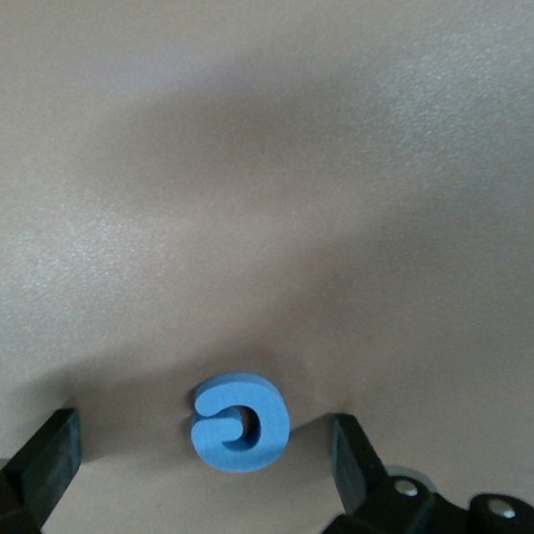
- the small chunky blue foam letter located at (231, 447) est. width: 31 mm
